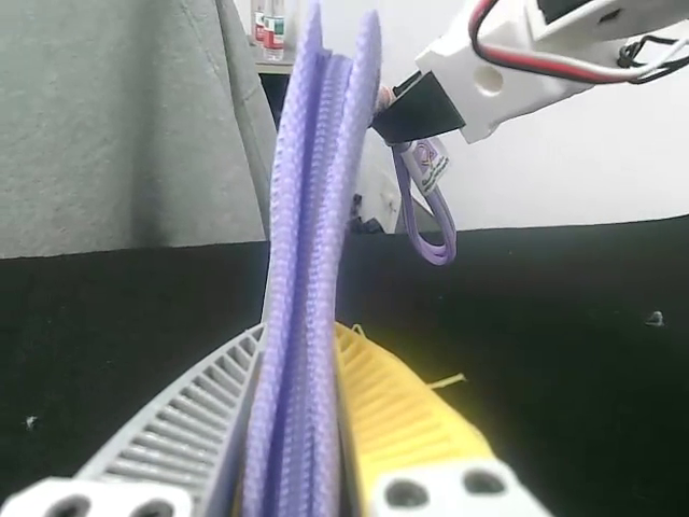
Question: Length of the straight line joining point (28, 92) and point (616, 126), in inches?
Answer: 31.4in

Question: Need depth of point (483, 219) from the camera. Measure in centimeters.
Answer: 107.0cm

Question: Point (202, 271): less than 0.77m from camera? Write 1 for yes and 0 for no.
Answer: 1

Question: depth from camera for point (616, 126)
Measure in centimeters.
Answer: 76.9cm

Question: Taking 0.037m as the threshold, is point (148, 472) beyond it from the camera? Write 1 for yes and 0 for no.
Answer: 1

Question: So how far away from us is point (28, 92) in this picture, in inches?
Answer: 19.1in

